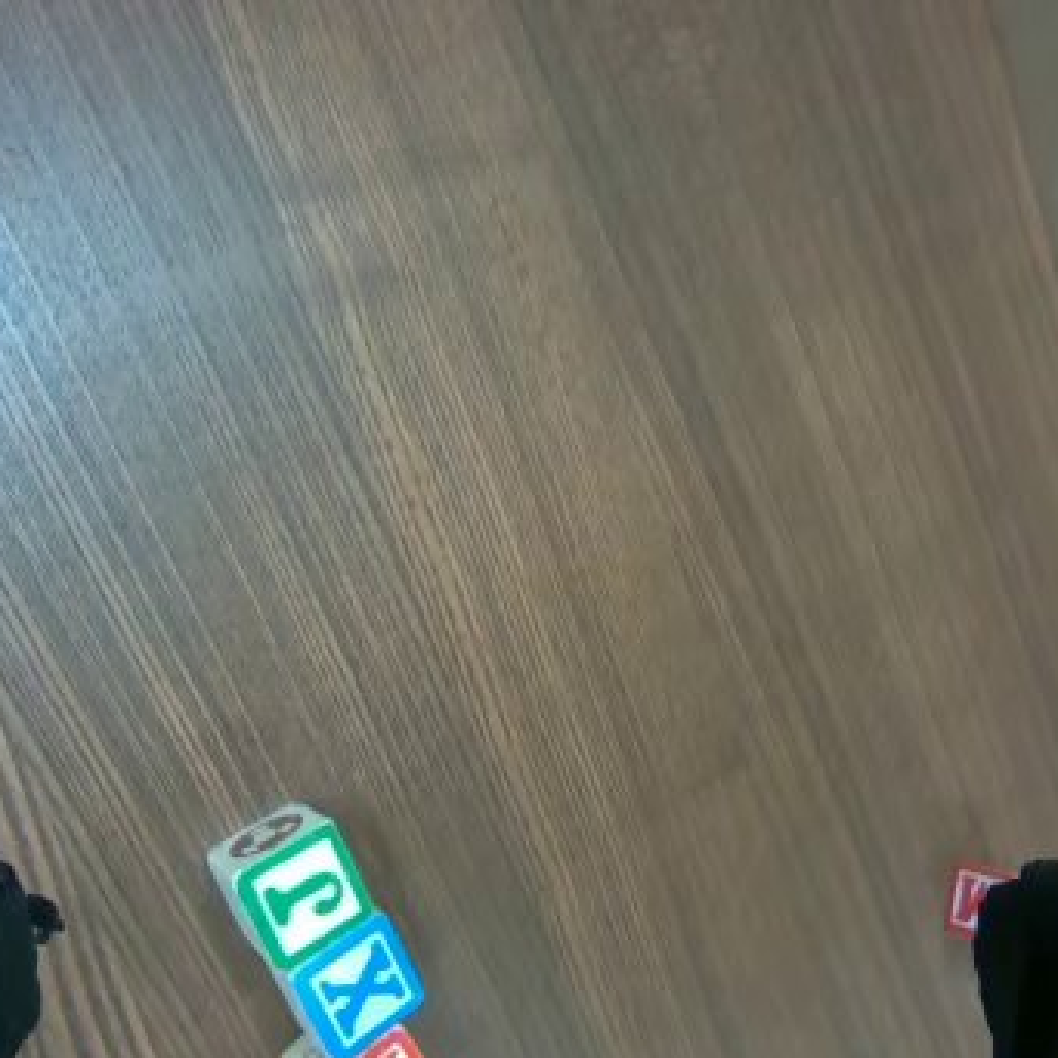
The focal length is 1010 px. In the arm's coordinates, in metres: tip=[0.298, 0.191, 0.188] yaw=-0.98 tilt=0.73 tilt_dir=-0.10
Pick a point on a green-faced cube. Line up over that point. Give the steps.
Green-faced cube: at (286, 870)
Spot straight below the gripper: (146, 733)
Offset right in the picture: about 0.030 m
Offset up in the picture: about -0.034 m
Picture right, in the arm's axes = (cos(yaw), sin(yaw)) = (cos(-0.98), sin(-0.98)) = (0.557, -0.830)
Picture up, in the arm's axes = (-sin(yaw), cos(yaw)) = (0.830, 0.557)
Move = offset right * picture right + offset up * picture up = 0.030 * (0.557, -0.830) + (-0.034) * (0.830, 0.557) = (-0.012, -0.044) m
Goal = tip + move = (0.298, 0.191) + (-0.012, -0.044) = (0.286, 0.147) m
Distance to move = sqrt((-0.012)^2 + (-0.044)^2) = 0.046 m
Lined up to begin with (within 0.02 m)? 0.046 >= 0.02, so no
